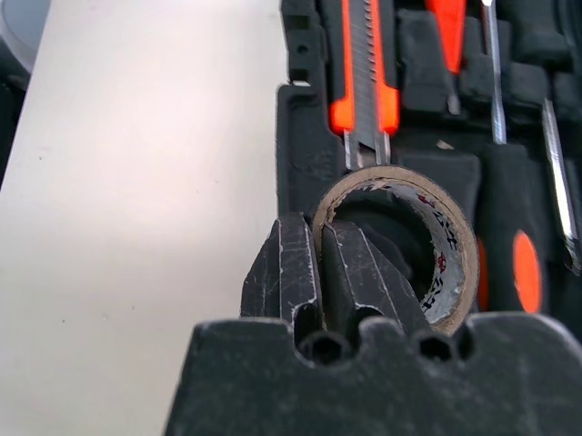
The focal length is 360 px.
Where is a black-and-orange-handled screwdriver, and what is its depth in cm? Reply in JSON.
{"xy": [360, 26], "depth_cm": 15.5}
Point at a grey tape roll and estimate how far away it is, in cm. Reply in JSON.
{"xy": [447, 302], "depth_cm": 11.4}
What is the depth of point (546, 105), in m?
0.154
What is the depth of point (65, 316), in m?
0.142
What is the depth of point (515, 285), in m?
0.123
